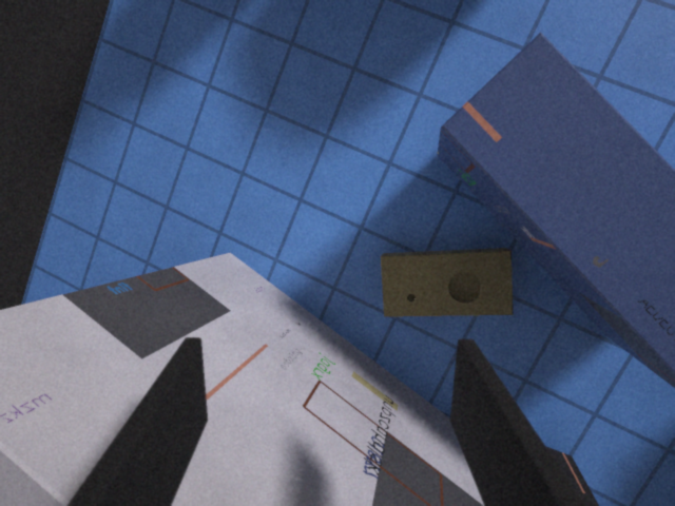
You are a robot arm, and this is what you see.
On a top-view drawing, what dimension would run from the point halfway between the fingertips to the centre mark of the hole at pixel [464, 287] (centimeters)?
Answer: 4.0
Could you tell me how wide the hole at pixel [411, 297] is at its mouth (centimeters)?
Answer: 0.4
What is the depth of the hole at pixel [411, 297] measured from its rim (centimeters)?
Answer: 0.3
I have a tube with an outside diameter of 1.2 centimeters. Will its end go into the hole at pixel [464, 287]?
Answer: yes
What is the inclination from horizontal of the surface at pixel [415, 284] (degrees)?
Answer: 0
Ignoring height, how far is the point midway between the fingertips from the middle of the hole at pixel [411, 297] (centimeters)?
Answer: 1.6
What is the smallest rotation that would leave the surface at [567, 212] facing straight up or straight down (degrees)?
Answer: 0
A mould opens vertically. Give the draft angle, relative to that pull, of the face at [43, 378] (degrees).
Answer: 0
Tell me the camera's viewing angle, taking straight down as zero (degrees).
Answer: 14
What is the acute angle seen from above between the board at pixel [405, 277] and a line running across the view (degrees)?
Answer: 4
